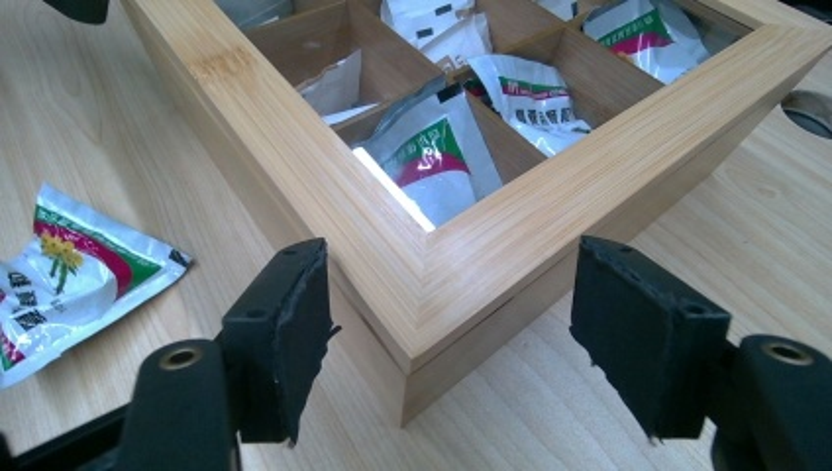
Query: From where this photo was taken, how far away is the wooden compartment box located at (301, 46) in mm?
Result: 190
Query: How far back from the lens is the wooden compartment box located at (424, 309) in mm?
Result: 99
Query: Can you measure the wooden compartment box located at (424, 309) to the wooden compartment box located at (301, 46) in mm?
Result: 147
